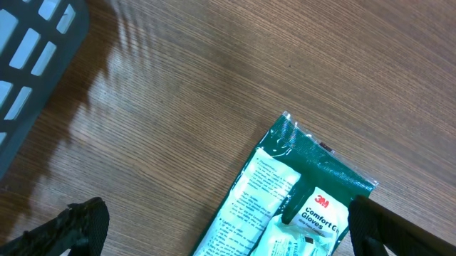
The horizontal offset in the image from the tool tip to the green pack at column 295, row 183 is 68 mm right.
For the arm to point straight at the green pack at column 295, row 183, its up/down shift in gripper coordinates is 81 mm down.
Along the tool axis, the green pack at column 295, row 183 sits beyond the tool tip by 116 mm.
